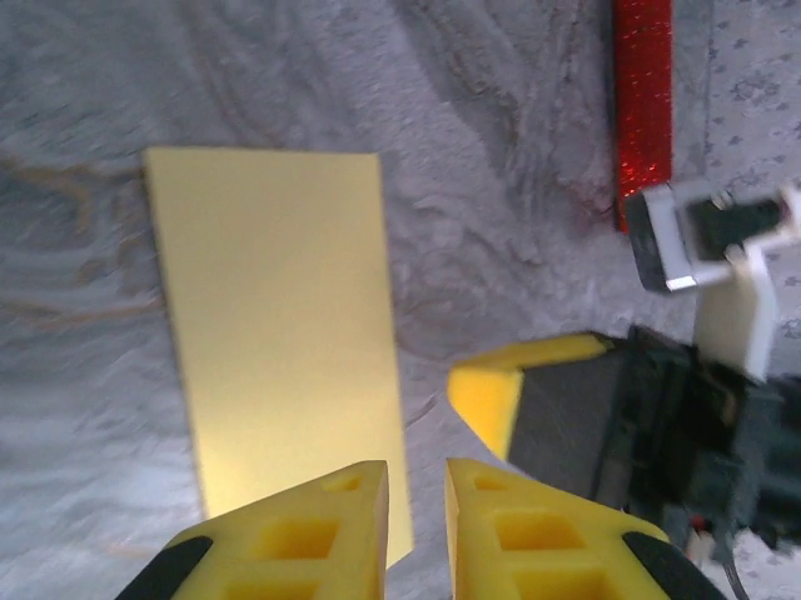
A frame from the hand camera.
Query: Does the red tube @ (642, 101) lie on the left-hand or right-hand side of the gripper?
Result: right
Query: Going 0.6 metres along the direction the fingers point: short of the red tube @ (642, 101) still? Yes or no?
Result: No.
